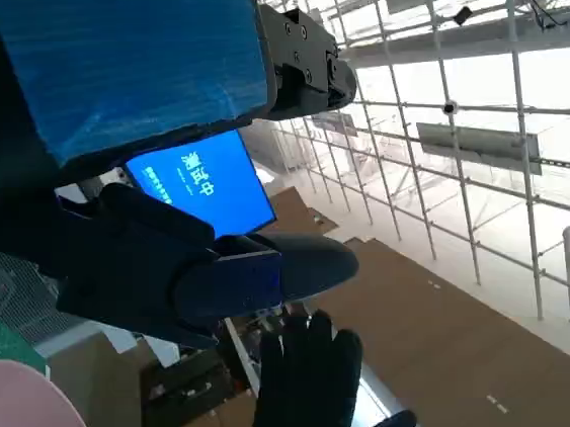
So how far away from us is the point at <307, 164> in this picture?
5.67 m

Which is at less depth: the point at <128, 341> or the point at <292, 181>?
The point at <128, 341>

What's the depth of the point at <537, 368> in this frame?
2.52 m

Which sits further from the lens, the point at <562, 391> or the point at <551, 249>?
The point at <551, 249>

Work out how far the point at <509, 163> is from the camera's viewpoint.
3.12 m

